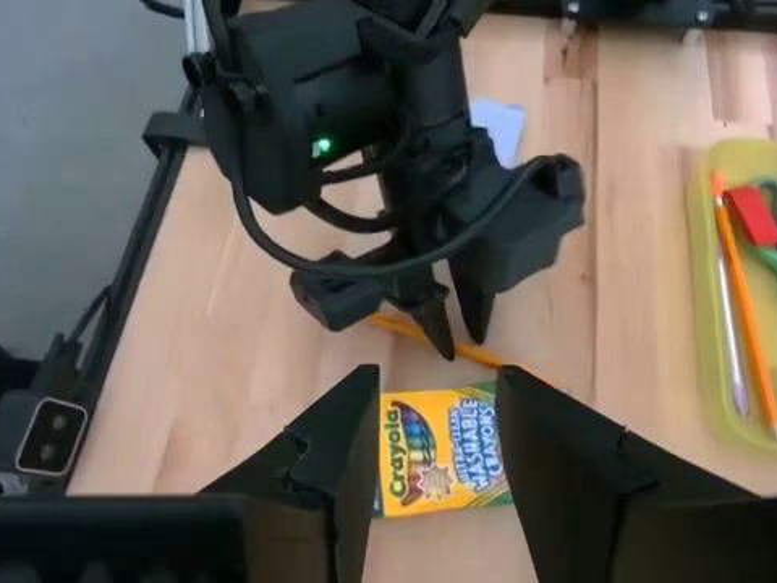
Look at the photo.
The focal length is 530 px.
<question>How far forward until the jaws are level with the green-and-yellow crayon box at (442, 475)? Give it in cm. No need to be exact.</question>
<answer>16 centimetres</answer>
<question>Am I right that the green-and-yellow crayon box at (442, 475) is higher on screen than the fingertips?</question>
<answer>no</answer>
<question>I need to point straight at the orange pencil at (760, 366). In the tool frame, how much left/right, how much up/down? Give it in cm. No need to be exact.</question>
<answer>right 23 centimetres, down 11 centimetres</answer>
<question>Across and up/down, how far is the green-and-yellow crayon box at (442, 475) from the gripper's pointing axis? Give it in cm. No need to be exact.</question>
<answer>right 2 centimetres, down 16 centimetres</answer>
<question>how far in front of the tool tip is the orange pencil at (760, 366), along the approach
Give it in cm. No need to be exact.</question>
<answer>21 centimetres</answer>
